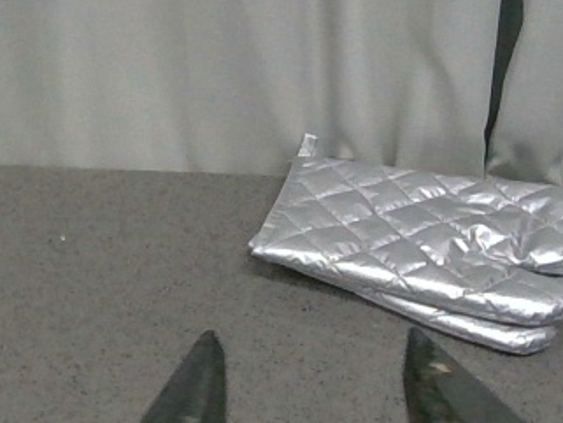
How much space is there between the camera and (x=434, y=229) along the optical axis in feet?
1.731

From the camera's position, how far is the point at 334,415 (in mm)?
419

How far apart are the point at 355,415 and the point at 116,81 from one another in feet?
1.130

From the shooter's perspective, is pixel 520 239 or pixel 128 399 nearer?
pixel 128 399

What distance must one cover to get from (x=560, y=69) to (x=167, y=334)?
0.386 m

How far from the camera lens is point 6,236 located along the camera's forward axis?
0.543m

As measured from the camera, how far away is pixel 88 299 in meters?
0.488

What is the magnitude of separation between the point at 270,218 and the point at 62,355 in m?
0.180

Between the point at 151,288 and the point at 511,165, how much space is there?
13.57 inches

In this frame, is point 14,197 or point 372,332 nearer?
point 372,332

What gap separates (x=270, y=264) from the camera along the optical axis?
0.538 m

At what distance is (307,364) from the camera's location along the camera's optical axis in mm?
452

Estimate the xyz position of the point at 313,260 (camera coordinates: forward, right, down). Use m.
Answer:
(0.492, 0.021, 0.035)

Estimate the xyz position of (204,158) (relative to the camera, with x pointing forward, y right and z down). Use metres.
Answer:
(0.635, -0.071, -0.048)

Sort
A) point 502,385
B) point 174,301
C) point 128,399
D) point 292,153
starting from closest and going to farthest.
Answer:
point 128,399, point 502,385, point 174,301, point 292,153

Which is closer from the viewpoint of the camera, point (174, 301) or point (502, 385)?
point (502, 385)

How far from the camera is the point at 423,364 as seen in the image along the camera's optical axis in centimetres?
9.0

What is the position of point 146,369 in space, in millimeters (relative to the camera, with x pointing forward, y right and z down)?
(438, -86, 100)

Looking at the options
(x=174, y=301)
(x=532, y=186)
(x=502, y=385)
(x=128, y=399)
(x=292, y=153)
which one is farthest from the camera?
(x=292, y=153)

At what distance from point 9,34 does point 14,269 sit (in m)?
0.201

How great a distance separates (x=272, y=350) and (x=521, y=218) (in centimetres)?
22.2

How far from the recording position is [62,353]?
44.3 centimetres

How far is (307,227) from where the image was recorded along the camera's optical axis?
1.703 feet
